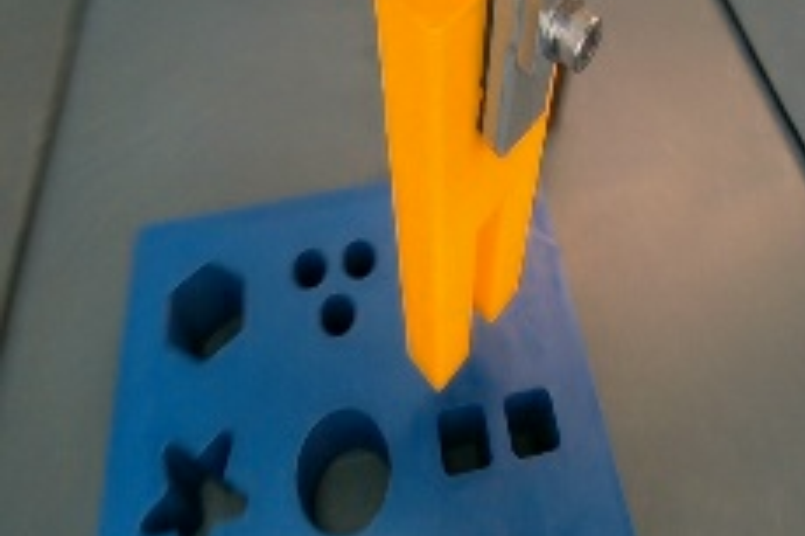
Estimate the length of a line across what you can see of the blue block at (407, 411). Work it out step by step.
Physical size ~ 22.9 cm
Edge pixels: (117, 411), (600, 411)
Size in pixels = 600 - 117 = 483 px
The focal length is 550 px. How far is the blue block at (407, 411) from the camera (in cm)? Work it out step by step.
Distance = focal length * physical size / size in pixels = 550 * 22.9 / 483 = 26.1 cm
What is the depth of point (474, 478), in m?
0.245
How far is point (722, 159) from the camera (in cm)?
38.9
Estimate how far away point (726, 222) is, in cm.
36.6
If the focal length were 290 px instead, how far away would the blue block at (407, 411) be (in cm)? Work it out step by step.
Distance = focal length * physical size / size in pixels = 290 * 22.9 / 483 = 13.7 cm
